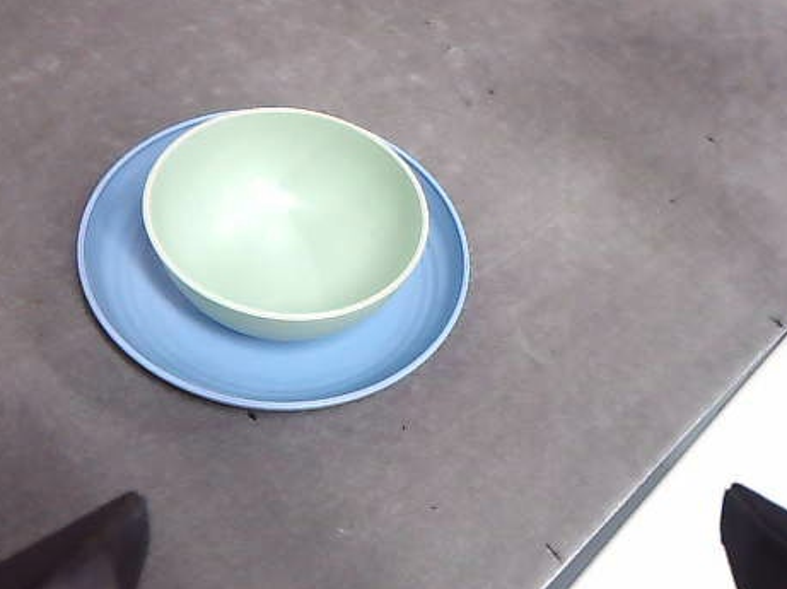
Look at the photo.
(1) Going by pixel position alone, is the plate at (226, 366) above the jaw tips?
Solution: Yes.
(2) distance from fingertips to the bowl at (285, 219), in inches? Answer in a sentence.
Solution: Measured from the fingertips, the bowl is 13 in away.
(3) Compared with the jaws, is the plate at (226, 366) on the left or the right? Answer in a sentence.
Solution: To bring the tool in line with the plate, nudge it left.
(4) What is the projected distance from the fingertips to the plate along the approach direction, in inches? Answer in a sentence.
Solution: Projected onto the approach axis, the distance from the fingertips to the plate comes to 10 in.
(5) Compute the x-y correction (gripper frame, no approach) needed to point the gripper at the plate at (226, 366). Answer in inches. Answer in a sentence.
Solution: Aligning the claw with the plate at (226, 366) in the gripper's frame takes 4 in to the left and 3 in down.
